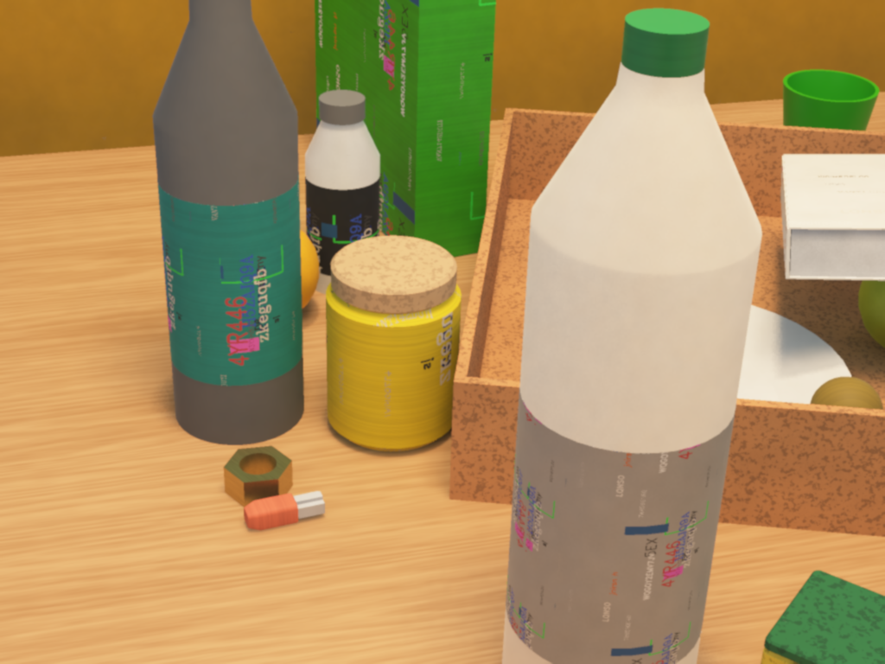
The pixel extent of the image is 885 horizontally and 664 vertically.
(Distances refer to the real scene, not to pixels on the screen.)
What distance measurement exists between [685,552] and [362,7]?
561 millimetres

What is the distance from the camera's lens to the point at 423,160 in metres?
0.986

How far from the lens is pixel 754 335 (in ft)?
3.007

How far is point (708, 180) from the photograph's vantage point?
0.517 metres

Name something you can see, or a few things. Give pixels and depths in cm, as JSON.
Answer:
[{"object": "bottle", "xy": [630, 367], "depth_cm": 53.3}]

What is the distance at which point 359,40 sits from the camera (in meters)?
1.035

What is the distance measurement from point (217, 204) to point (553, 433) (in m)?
0.266

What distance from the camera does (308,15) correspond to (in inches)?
49.71

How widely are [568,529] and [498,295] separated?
0.417m

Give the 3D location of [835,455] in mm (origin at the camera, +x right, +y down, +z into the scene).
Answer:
(203, 64, 742)

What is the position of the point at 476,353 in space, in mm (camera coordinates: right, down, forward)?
(20, 12, 828)

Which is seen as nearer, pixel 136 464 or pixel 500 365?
pixel 136 464

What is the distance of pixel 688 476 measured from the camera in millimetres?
563

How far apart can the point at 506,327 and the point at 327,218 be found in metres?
0.138

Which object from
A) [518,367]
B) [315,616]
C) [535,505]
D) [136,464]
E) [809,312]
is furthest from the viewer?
[809,312]

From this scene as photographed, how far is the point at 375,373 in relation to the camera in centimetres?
78.9

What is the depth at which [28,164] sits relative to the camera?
3.803ft

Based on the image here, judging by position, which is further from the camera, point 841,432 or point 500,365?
point 500,365
